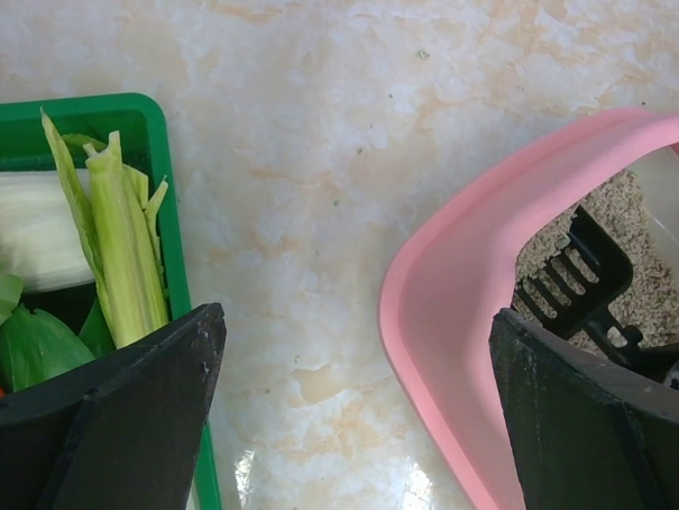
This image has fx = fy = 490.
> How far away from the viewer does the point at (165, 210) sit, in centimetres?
30.9 centimetres
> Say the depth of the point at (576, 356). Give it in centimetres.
10.1 centimetres
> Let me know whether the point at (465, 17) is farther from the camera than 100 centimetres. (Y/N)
N
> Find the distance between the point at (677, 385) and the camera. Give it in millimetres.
255 millimetres
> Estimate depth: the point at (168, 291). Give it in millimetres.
308 millimetres
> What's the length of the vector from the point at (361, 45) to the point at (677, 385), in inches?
13.1 inches
